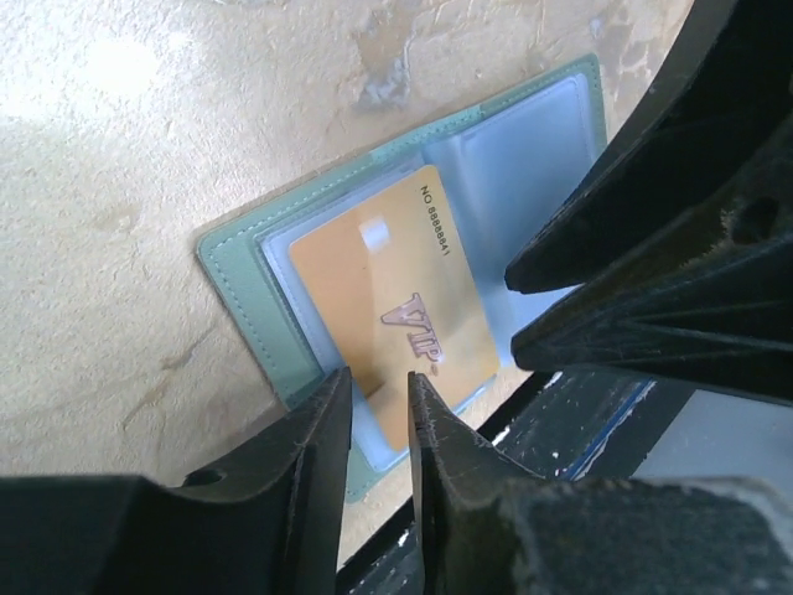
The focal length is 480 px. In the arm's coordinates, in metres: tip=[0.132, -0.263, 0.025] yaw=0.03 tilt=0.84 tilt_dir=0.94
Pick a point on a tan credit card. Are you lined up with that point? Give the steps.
Tan credit card: pixel (384, 272)
Where the gripper would land if it went straight down: (358, 370)
Gap right in the picture: about 0.010 m
Gap up in the picture: about 0.032 m
Picture right, in the arm's axes = (cos(yaw), sin(yaw)) = (cos(0.03), sin(0.03)) = (1.000, 0.030)
Picture up, in the arm's axes = (-sin(yaw), cos(yaw)) = (-0.030, 1.000)
Move = gap right * picture right + gap up * picture up = 0.010 * (1.000, 0.030) + 0.032 * (-0.030, 1.000) = (0.009, 0.032) m
Target = tip + move = (0.132, -0.263) + (0.009, 0.032) = (0.141, -0.231) m
Length of the move = sqrt(0.009^2 + 0.032^2) = 0.033 m
Lined up (within 0.02 m)? 0.033 >= 0.02, so no
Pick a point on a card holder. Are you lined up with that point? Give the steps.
Card holder: pixel (511, 155)
Where the gripper would land if it went straight down: (358, 370)
Gap right in the picture: about 0.062 m
Gap up in the picture: about 0.070 m
Picture right, in the arm's axes = (cos(yaw), sin(yaw)) = (cos(0.03), sin(0.03)) = (1.000, 0.030)
Picture up, in the arm's axes = (-sin(yaw), cos(yaw)) = (-0.030, 1.000)
Move = gap right * picture right + gap up * picture up = 0.062 * (1.000, 0.030) + 0.070 * (-0.030, 1.000) = (0.060, 0.072) m
Target = tip + move = (0.132, -0.263) + (0.060, 0.072) = (0.192, -0.191) m
Length of the move = sqrt(0.060^2 + 0.072^2) = 0.094 m
Lined up (within 0.02 m)? 0.094 >= 0.02, so no
